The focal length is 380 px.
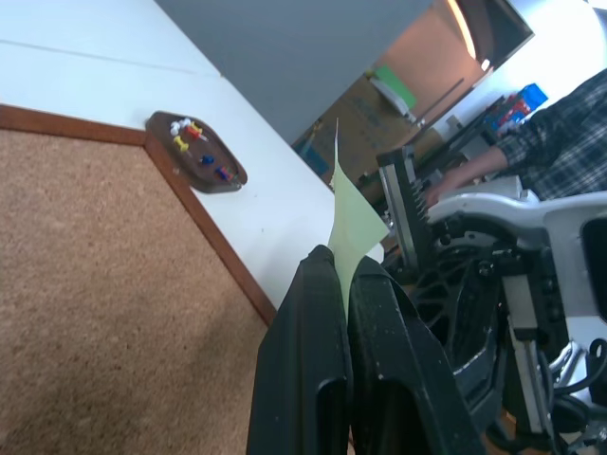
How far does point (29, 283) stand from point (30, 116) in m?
0.114

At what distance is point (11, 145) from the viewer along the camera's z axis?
188 millimetres

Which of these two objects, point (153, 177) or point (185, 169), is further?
point (185, 169)

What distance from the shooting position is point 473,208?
5.66 inches

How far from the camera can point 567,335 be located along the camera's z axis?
0.390 ft

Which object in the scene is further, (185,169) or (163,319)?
(185,169)

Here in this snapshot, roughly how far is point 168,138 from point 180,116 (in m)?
0.055

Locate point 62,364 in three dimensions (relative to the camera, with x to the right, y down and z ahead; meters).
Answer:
(-0.091, 0.051, 0.140)

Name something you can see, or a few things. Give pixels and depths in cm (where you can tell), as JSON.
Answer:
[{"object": "pushpins", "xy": [194, 133], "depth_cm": 35.4}, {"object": "green note", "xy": [356, 223]}]

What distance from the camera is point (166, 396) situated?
16.3 cm

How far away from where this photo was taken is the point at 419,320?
0.068 meters

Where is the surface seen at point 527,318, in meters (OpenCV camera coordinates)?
(0.072, 0.029, 0.119)

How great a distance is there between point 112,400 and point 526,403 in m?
0.151

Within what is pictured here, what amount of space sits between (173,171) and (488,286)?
0.779ft

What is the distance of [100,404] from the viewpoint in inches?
5.53

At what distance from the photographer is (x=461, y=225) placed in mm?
143

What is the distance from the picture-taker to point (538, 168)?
2.896 ft

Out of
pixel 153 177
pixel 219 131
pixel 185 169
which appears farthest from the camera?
pixel 219 131
